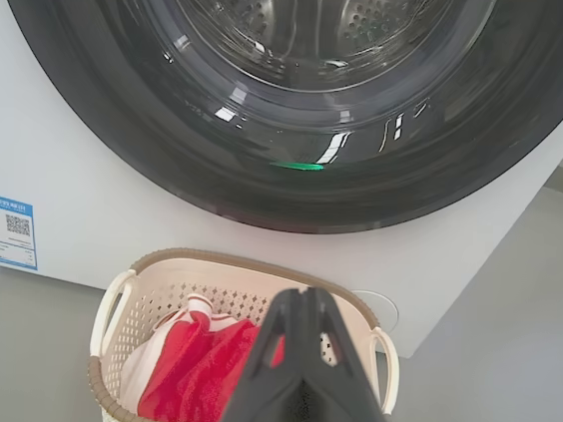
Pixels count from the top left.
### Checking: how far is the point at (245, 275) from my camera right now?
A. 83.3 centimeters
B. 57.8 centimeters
B

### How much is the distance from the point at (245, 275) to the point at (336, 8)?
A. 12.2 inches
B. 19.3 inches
A

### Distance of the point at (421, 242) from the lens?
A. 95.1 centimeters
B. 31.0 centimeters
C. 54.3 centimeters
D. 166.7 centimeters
C

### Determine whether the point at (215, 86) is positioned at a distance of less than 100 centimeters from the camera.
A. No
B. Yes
B

